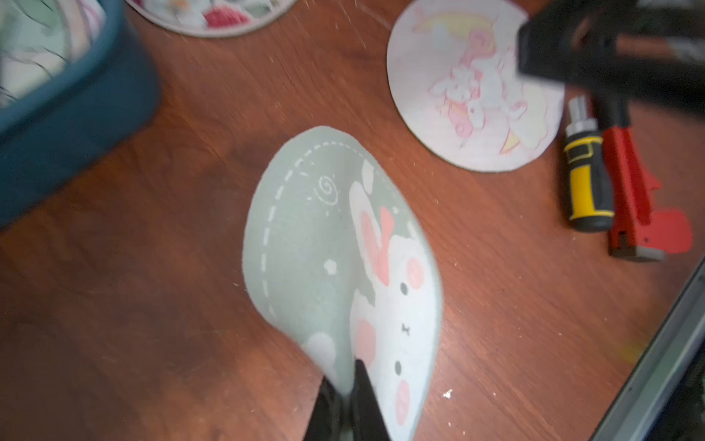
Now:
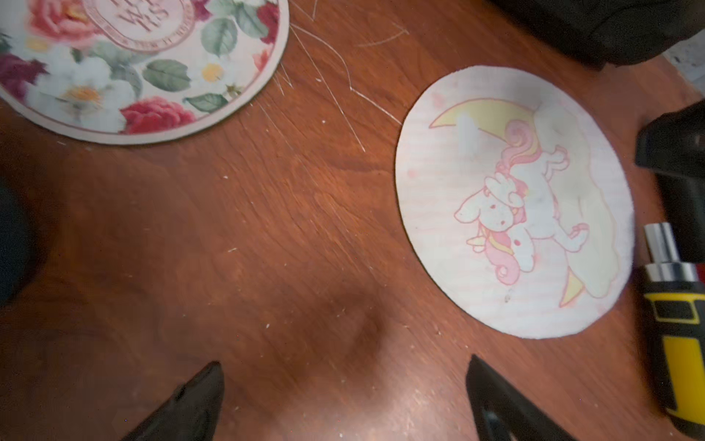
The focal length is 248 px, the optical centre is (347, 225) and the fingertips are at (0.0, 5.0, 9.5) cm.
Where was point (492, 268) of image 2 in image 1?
[453, 125]
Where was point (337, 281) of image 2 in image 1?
[346, 128]
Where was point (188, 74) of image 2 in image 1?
out of view
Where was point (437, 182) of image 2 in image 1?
[416, 67]
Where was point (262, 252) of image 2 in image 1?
[297, 107]
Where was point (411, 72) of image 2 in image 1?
out of view
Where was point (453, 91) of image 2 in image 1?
[431, 5]
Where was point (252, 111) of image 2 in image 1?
[287, 18]
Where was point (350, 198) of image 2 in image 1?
[355, 77]
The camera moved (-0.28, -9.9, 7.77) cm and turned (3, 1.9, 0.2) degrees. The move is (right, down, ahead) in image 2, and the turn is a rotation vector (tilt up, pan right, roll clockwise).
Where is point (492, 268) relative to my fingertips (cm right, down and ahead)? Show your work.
Same point in image 1: (453, 125)
Lens distortion: small, but non-square pixels can throw off triangulation
Depth ≈ 15.7 cm
Right of the camera ≈ 9.2 cm
Down from the camera ≈ 2.5 cm
Offset = (right, down, depth) − fingertips = (9.2, 2.5, 15.7) − (0.0, 5.0, 9.5) = (9.2, -2.5, 6.2) cm
Would the fingertips close on that exact spot? no
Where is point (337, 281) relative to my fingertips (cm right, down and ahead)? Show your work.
Same point in image 1: (346, 128)
Lens distortion: small, but non-square pixels can throw off triangulation
Depth ≈ 14.3 cm
Right of the camera ≈ -0.6 cm
Down from the camera ≈ 3.0 cm
Offset = (right, down, depth) − fingertips = (-0.6, 3.0, 14.3) − (0.0, 5.0, 9.5) = (-0.6, -2.0, 4.8) cm
Would the fingertips close on that exact spot? no
